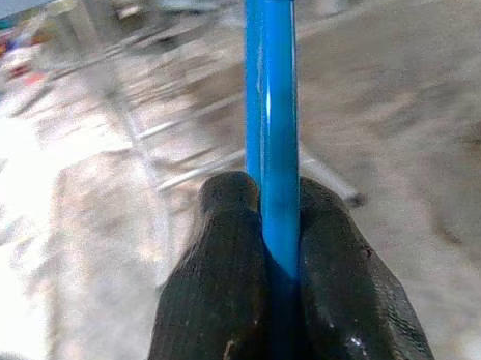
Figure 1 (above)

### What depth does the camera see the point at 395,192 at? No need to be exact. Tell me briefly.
99 centimetres, roughly.

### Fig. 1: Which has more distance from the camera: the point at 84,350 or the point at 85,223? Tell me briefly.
The point at 85,223, by depth.

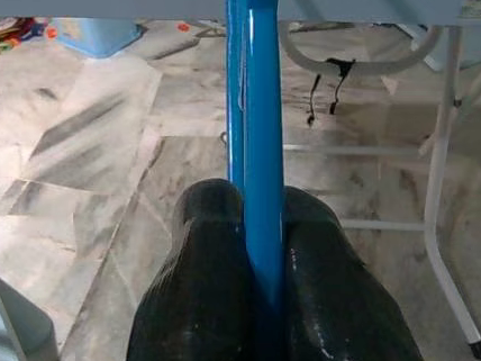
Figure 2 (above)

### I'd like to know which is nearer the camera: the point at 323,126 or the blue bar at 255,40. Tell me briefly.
That's the blue bar at 255,40.

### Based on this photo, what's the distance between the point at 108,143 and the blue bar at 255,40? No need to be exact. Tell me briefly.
126 centimetres or so.

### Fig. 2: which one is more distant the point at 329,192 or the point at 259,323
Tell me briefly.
The point at 329,192 lies farther out.

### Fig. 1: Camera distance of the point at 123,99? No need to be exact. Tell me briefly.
Roughly 90 centimetres from the viewpoint.

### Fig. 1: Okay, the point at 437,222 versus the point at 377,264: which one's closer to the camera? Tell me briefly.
The point at 377,264, it seems.

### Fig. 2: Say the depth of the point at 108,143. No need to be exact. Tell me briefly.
Close to 128 centimetres.

